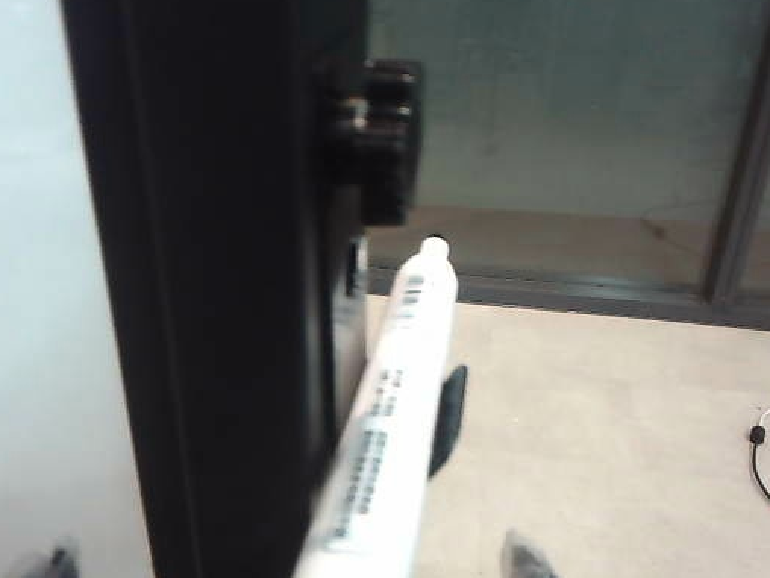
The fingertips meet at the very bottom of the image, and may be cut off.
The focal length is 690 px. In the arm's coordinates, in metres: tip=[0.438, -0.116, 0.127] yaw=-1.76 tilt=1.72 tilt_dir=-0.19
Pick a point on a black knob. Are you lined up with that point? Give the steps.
Black knob: at (373, 126)
Spot straight below the gripper: (292, 559)
Offset right in the image ≈ 0.009 m
Offset up in the image ≈ 0.011 m
Image right, in the arm's axes = (cos(yaw), sin(yaw)) = (cos(-1.76), sin(-1.76)) = (-0.188, -0.982)
Image up, in the arm's axes = (-sin(yaw), cos(yaw)) = (0.982, -0.188)
Move = offset right * image right + offset up * image up = 0.009 * (-0.188, -0.982) + 0.011 * (0.982, -0.188) = (0.009, -0.011) m
New position = tip + move = (0.438, -0.116) + (0.009, -0.011) = (0.447, -0.127) m
Distance to move = sqrt(0.009^2 + (-0.011)^2) = 0.014 m
Lined up (within 0.02 m)? 0.014 < 0.02, so yes
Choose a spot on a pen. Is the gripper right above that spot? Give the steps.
Pen: at (379, 443)
Spot straight below the gripper: (292, 559)
Offset right in the image ≈ 0.012 m
Offset up in the image ≈ 0.011 m
Image right, in the arm's axes = (cos(yaw), sin(yaw)) = (cos(-1.76), sin(-1.76)) = (-0.188, -0.982)
Image up, in the arm's axes = (-sin(yaw), cos(yaw)) = (0.982, -0.188)
Move = offset right * image right + offset up * image up = 0.012 * (-0.188, -0.982) + 0.011 * (0.982, -0.188) = (0.009, -0.014) m
New position = tip + move = (0.438, -0.116) + (0.009, -0.014) = (0.447, -0.130) m
Distance to move = sqrt(0.009^2 + (-0.014)^2) = 0.017 m
Lined up (within 0.02 m)? 0.017 < 0.02, so yes
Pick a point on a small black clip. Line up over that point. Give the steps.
Small black clip: at (446, 422)
Spot straight below the gripper: (292, 559)
Offset right in the image ≈ 0.024 m
Offset up in the image ≈ 0.025 m
Image right, in the arm's axes = (cos(yaw), sin(yaw)) = (cos(-1.76), sin(-1.76)) = (-0.188, -0.982)
Image up, in the arm's axes = (-sin(yaw), cos(yaw)) = (0.982, -0.188)
Move = offset right * image right + offset up * image up = 0.024 * (-0.188, -0.982) + 0.025 * (0.982, -0.188) = (0.020, -0.028) m
New position = tip + move = (0.438, -0.116) + (0.020, -0.028) = (0.458, -0.144) m
Distance to move = sqrt(0.020^2 + (-0.028)^2) = 0.034 m
Lined up before the move (within 0.02 m)? 0.034 >= 0.02, so no
